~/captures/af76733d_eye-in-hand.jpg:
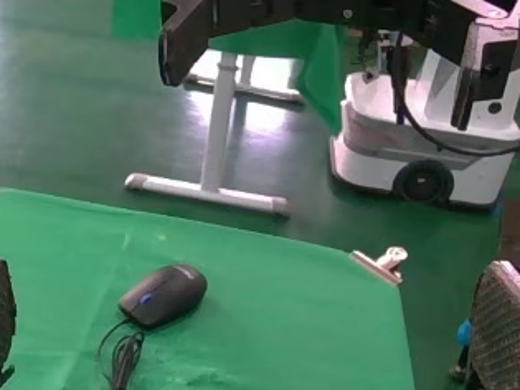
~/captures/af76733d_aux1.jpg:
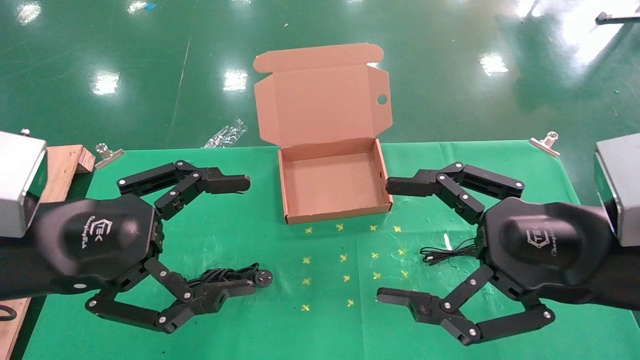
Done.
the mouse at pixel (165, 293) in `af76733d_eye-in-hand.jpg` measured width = 2.2 inches.
